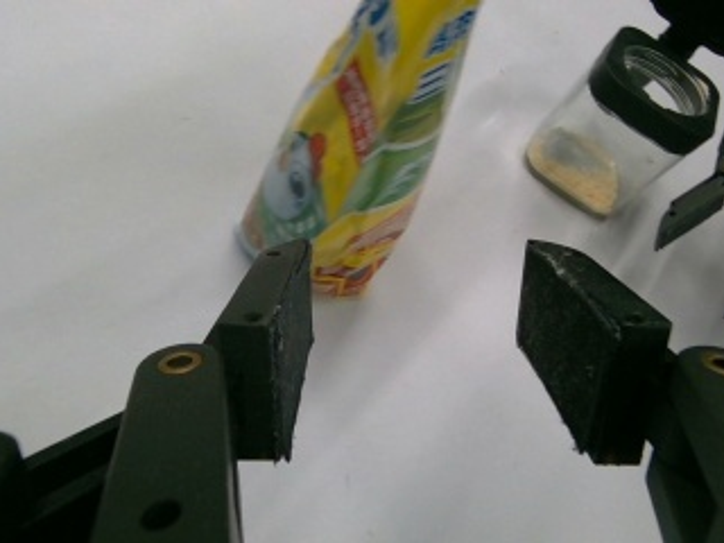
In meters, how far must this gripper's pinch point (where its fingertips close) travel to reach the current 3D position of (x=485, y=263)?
0.18

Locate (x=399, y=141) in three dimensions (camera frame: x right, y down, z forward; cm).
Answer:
(1.2, -4.2, 15.7)

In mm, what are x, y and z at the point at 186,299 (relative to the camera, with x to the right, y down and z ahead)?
(-76, 12, 214)

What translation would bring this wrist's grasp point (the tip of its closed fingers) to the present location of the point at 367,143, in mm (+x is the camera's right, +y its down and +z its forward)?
(-10, -43, 47)

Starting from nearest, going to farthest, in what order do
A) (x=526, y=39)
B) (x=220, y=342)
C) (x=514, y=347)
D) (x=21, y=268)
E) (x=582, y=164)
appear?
(x=220, y=342), (x=21, y=268), (x=514, y=347), (x=582, y=164), (x=526, y=39)

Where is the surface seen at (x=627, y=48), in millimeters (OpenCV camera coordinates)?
(158, -132, 287)

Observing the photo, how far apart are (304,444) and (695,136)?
25.4 centimetres

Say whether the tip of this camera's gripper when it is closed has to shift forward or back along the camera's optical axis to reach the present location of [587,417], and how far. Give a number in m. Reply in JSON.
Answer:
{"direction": "back", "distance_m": 0.033}

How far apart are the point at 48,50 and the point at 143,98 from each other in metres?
0.05

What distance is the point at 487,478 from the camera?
0.22 metres

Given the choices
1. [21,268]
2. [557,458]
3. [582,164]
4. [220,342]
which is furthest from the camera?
[582,164]

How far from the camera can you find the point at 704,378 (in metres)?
0.07

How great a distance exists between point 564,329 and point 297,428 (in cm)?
14.2

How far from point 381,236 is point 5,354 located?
0.15 meters

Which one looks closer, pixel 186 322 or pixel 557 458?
pixel 186 322

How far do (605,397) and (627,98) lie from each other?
0.24 meters

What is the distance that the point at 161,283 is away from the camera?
0.21 metres

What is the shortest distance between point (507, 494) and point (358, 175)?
6.22 inches

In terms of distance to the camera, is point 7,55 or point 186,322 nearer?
point 186,322

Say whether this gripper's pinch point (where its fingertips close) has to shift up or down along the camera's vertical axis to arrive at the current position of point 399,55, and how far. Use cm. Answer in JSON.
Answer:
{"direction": "up", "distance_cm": 6.3}

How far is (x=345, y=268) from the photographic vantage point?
20.5 centimetres

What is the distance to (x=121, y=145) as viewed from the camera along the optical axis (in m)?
0.24

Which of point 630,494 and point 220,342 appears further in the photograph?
point 630,494

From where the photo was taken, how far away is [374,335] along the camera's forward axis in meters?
0.23

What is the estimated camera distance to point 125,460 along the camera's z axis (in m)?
0.06

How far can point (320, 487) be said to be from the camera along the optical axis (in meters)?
0.20

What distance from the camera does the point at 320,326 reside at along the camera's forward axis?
0.23 metres
